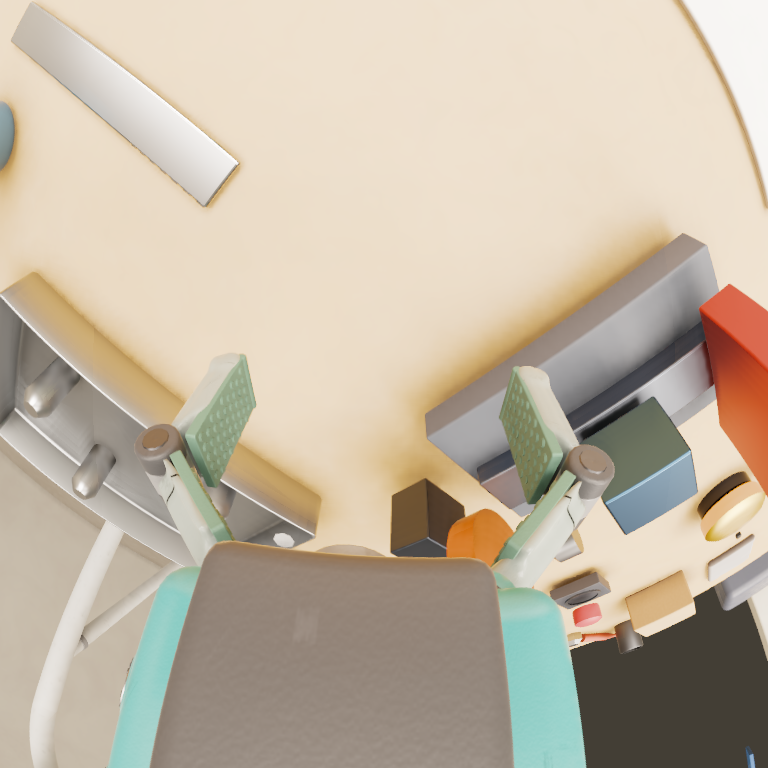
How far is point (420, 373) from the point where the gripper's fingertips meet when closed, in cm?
14.6

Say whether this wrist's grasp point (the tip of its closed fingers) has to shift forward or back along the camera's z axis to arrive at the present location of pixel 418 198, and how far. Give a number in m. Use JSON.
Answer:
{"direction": "forward", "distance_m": 0.066}

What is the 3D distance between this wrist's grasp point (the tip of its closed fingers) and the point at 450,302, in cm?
12.9

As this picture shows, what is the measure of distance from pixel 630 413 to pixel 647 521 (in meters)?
0.07

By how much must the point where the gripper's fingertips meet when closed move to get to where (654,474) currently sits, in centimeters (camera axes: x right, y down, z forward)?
(15.1, 4.9, 2.5)

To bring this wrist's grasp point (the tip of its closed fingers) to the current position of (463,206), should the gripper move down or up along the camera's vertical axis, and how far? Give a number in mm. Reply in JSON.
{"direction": "up", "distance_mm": 108}

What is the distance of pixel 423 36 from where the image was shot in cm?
14.2

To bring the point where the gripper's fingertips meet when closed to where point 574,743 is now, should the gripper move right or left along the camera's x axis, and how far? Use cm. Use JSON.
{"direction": "right", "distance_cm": 2.9}

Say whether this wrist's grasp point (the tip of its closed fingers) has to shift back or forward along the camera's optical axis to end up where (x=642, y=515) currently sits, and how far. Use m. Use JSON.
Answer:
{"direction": "forward", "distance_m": 0.049}

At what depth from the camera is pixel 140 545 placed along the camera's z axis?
228.4cm

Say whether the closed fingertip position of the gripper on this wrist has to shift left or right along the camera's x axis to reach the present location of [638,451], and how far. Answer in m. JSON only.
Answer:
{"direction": "right", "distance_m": 0.150}

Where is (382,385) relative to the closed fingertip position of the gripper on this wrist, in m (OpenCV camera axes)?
(0.001, 0.001, 0.151)

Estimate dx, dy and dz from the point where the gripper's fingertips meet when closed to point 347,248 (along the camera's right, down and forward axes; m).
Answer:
(-0.021, -0.086, 0.087)

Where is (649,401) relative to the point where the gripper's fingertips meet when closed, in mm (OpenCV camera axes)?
(167, 11, 53)

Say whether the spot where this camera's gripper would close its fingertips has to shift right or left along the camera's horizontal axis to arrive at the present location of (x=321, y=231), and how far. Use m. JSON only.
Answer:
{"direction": "left", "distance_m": 0.037}

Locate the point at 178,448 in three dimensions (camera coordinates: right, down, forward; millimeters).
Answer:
(-57, 18, 91)

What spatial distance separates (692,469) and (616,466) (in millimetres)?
50

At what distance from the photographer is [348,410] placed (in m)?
0.30

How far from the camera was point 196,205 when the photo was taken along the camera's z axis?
0.20 metres

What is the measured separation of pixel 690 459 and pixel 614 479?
4.8cm
